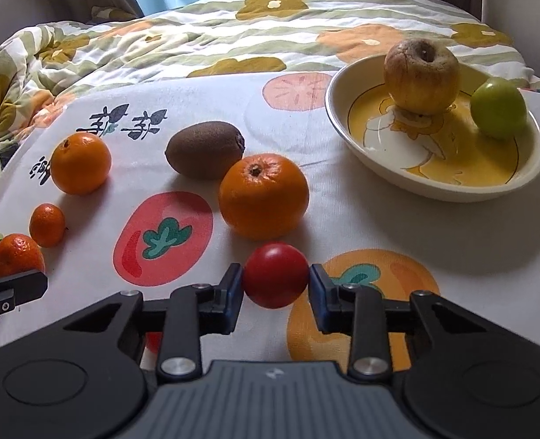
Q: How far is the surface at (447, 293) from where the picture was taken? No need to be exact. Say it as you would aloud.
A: eighteen centimetres
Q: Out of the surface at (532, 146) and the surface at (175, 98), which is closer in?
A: the surface at (532, 146)
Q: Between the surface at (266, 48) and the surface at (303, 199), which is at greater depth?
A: the surface at (266, 48)
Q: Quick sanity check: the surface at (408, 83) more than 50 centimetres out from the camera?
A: no
